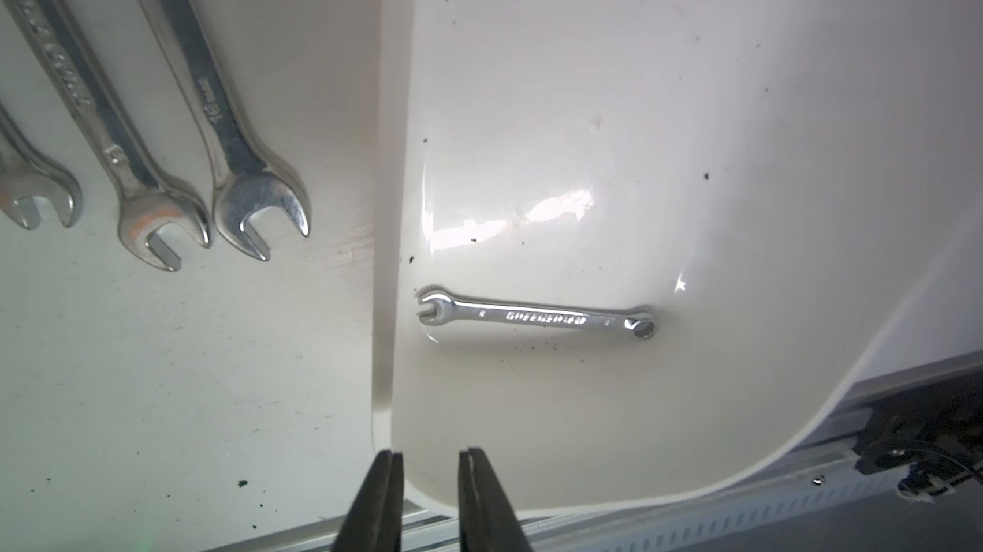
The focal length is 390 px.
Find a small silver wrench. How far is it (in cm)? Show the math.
Location: (633, 323)
Edge pixels: (428, 305), (657, 321)
Apparent span = √((657 - 428)² + (321 - 305)²) = 230 px
True span ≈ 11.0 cm
Distance = focal length × true span / apparent span = 390 × 11.0 / 230 = 18.7 cm
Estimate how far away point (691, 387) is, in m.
0.168
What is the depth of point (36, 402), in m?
0.173
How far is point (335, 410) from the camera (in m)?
0.197
